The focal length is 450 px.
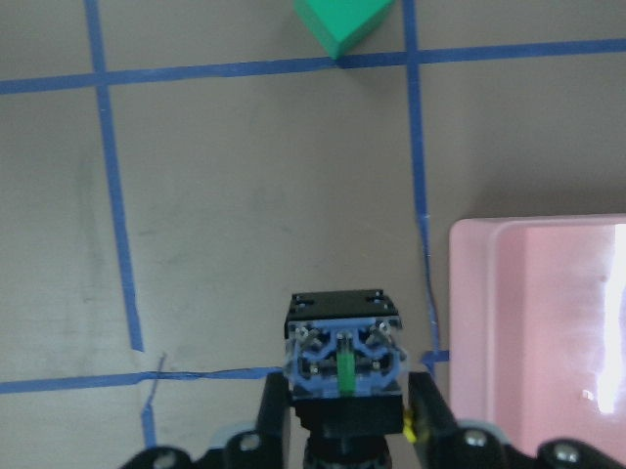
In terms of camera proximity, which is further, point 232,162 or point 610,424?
point 610,424

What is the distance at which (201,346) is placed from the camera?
37.0 cm

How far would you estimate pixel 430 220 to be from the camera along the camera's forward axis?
1.184 ft

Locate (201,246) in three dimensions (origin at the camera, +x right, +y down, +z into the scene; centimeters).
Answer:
(-8.9, 0.8, 36.1)

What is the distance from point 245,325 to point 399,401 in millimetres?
251

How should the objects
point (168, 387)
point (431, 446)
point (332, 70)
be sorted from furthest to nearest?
point (168, 387)
point (332, 70)
point (431, 446)

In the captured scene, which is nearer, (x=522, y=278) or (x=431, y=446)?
(x=431, y=446)

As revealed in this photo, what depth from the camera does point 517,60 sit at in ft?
1.139

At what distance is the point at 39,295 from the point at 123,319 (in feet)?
0.228

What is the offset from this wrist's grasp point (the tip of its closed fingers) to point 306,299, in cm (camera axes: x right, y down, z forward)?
(-1.5, -3.6, -0.2)

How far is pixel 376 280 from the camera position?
366 millimetres

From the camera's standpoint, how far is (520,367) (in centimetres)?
37.4

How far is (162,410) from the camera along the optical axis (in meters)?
0.376

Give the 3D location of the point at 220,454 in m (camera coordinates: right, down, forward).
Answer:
(-0.024, 0.056, 0.115)

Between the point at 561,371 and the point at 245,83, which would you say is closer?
the point at 245,83

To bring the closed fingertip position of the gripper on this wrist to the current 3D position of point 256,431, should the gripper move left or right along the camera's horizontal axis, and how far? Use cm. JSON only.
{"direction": "left", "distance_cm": 2.7}

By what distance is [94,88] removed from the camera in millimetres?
346

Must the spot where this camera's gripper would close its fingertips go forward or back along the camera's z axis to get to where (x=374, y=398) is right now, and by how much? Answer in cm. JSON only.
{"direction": "back", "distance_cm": 2.8}

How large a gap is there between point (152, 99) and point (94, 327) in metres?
0.188

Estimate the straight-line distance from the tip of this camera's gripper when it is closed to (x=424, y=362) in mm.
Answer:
232

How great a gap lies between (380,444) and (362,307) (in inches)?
1.65

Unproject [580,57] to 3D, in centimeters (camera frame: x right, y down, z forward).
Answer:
(20.5, -13.8, 34.7)

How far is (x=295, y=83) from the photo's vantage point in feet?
1.138

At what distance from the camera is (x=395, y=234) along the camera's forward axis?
362 mm

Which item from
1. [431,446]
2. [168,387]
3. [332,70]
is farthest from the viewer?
[168,387]

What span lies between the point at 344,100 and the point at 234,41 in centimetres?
9.4
